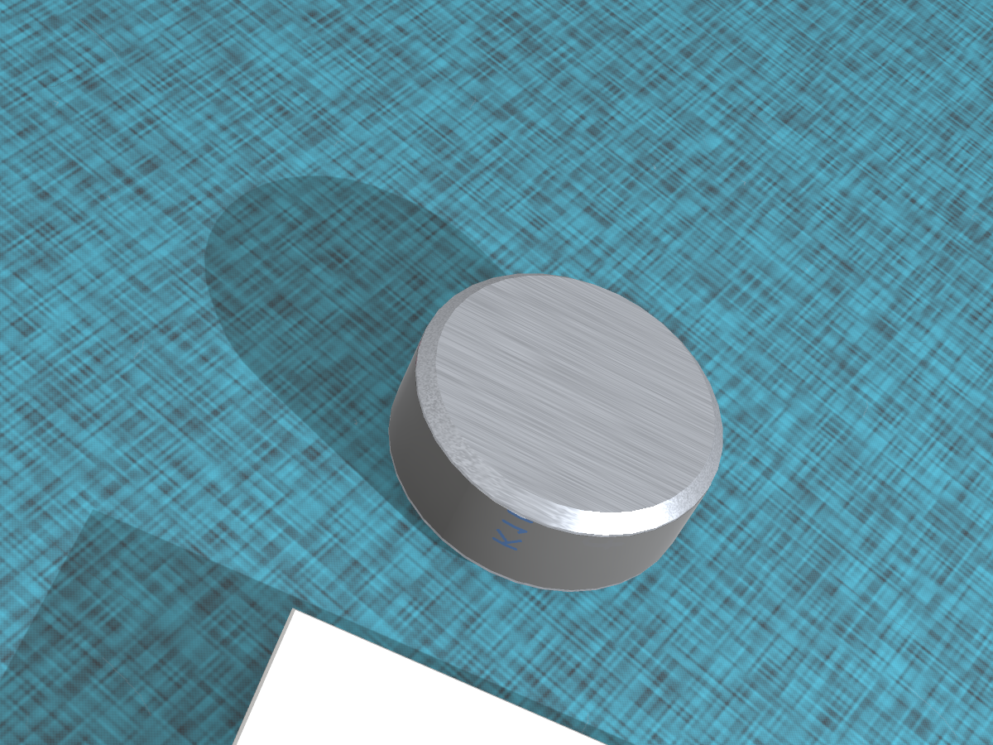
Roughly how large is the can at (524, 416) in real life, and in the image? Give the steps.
Physical size ≈ 8.2 cm
Opposite edges: (414, 353), (692, 512)
Size in the image = √((692 − 414)² + (512 − 353)²) = 320 px
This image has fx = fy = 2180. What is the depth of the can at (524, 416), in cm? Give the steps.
Depth = focal length × physical size / size in the image = 2180 × 8.2 / 320 = 55.9 cm
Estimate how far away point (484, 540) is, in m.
0.555
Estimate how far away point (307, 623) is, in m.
0.507
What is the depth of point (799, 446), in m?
0.629
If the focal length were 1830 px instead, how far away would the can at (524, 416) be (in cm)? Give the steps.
Depth = focal length × physical size / size in the image = 1830 × 8.2 / 320 = 46.9 cm
